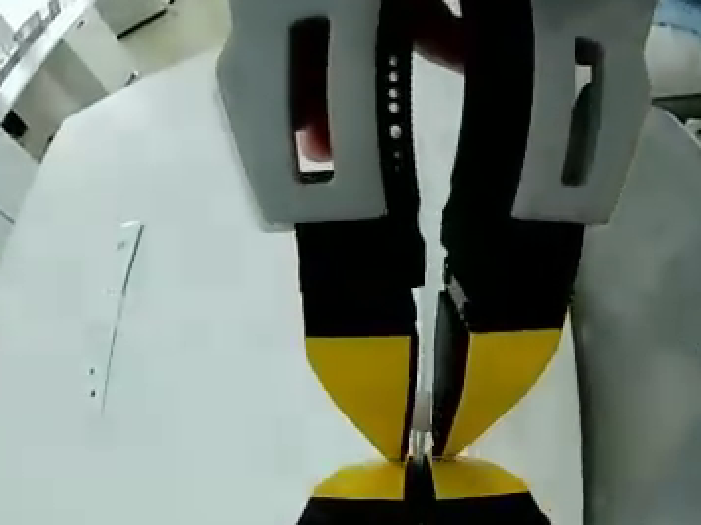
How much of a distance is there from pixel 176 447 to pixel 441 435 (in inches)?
16.81

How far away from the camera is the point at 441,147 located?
47.4cm

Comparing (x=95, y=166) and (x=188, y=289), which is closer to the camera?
(x=188, y=289)

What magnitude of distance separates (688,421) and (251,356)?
42.1cm

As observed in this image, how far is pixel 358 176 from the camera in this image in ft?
0.239

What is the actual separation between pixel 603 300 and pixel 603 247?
0.050m

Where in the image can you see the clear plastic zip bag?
(415,427)

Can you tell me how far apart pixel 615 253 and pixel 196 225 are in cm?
51.1

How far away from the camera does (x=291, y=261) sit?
473 mm

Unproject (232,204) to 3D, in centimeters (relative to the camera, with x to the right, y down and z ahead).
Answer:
(-16.2, -7.8, 54.8)

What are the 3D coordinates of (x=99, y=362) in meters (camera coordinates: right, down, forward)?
(-0.371, 0.143, 0.517)

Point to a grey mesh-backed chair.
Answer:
(686, 415)

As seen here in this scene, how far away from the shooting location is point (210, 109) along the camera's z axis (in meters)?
0.676

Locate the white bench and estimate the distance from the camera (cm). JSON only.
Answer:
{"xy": [166, 435], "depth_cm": 43.3}

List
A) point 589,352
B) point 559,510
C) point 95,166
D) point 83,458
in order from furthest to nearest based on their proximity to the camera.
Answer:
point 95,166, point 83,458, point 589,352, point 559,510

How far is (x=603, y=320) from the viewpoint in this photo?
0.328 meters

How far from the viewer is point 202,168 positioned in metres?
0.605

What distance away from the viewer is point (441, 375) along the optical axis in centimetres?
10.1

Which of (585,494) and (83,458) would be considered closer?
(585,494)

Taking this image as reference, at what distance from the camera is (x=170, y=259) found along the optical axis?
0.545m
